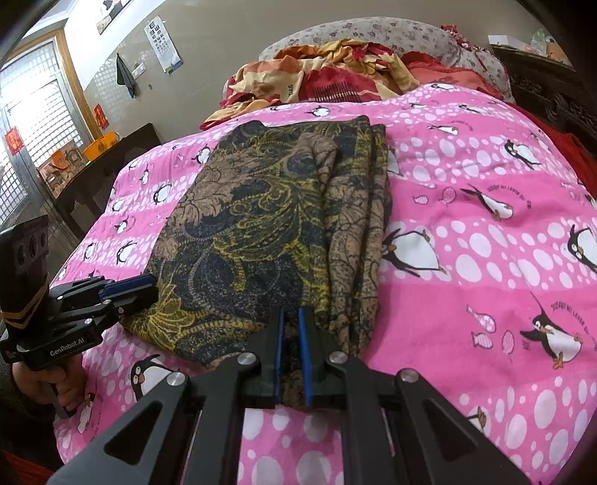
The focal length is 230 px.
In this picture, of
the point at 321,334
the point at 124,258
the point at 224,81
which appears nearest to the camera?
the point at 321,334

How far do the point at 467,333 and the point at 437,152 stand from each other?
0.208m

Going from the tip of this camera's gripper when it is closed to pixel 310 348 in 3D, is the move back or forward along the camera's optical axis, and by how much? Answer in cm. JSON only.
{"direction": "back", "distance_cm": 4.5}

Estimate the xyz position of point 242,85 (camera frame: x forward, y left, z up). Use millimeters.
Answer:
(618, 157, 584)

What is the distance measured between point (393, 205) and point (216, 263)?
157 mm

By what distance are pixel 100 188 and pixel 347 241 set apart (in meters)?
1.861

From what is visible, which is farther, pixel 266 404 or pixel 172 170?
pixel 172 170

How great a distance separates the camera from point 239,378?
0.068 metres

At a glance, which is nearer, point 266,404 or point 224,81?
point 266,404

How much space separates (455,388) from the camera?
75 millimetres

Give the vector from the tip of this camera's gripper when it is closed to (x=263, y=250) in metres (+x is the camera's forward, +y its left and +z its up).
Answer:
(0.020, 0.017, 0.040)

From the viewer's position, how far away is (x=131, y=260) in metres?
0.269

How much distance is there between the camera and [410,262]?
0.143 m

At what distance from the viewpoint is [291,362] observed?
10.4 cm

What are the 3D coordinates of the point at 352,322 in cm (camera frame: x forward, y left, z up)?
(11.1, -3.2, -3.4)

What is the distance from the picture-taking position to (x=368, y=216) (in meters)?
0.151

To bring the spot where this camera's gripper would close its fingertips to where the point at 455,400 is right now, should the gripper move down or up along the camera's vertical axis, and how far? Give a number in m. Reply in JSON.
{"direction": "down", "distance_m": 0.033}

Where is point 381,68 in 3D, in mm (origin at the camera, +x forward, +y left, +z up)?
(519, -304, 612)

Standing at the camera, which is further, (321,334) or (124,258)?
(124,258)

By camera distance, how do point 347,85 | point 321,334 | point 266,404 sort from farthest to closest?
point 347,85 → point 321,334 → point 266,404

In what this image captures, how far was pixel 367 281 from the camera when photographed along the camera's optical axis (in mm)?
121

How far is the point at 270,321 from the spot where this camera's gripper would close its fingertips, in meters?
0.028

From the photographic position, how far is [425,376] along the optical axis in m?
0.086

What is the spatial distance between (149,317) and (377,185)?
20.9cm

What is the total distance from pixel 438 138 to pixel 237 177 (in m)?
0.237

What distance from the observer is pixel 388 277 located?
13.7 centimetres

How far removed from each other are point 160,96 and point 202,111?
17.09 inches
